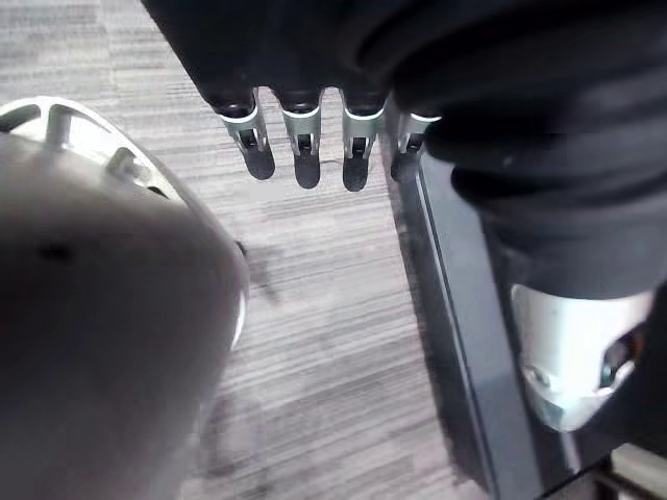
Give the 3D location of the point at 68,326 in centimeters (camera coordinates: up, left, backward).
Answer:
(-2.1, 8.4, -9.7)

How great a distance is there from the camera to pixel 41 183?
4.90 inches

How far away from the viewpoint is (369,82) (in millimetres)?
81

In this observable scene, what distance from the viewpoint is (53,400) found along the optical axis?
0.087m

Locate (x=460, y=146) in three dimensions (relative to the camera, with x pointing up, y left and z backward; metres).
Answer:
(0.024, -0.025, -0.067)

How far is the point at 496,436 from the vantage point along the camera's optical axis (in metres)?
0.521

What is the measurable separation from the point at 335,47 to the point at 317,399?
607 mm

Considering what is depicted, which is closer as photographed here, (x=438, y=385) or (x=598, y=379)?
(x=598, y=379)

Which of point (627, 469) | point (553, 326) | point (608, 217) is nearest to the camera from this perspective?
point (608, 217)

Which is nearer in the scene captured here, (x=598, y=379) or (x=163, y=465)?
(x=598, y=379)

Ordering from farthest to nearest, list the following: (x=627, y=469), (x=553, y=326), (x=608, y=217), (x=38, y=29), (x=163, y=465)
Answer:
(x=627, y=469) → (x=38, y=29) → (x=163, y=465) → (x=553, y=326) → (x=608, y=217)

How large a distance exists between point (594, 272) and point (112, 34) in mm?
756

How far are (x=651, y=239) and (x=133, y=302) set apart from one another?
15.3 centimetres

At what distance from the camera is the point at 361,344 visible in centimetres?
62.0

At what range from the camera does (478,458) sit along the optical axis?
0.525m

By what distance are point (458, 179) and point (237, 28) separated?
0.060 m

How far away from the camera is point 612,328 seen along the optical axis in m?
0.078

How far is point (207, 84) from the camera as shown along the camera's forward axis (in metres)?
0.085

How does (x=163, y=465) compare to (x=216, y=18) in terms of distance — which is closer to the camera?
(x=216, y=18)

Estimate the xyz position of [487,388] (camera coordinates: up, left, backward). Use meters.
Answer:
(-0.214, -0.240, -0.527)

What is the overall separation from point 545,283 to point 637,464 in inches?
33.29

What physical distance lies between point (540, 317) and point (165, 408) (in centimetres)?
13.5

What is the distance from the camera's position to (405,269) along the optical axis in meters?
0.659
